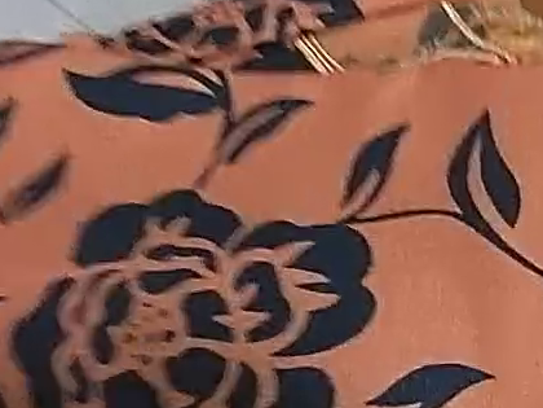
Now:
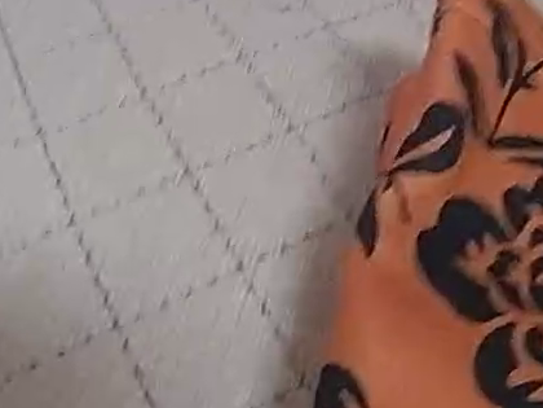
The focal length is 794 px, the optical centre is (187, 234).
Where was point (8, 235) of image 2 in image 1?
out of view
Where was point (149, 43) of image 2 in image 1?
out of view
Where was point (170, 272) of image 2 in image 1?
out of view
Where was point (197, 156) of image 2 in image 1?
out of view
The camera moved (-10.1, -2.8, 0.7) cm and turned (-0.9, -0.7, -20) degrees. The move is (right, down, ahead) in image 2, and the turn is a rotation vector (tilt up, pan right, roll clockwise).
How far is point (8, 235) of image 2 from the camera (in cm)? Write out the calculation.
Same point in image 1: out of view, so can't triangulate
Depth by eye: about 21.1 cm
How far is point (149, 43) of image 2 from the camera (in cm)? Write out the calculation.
Same point in image 1: out of view, so can't triangulate
Depth by eye: about 25.9 cm
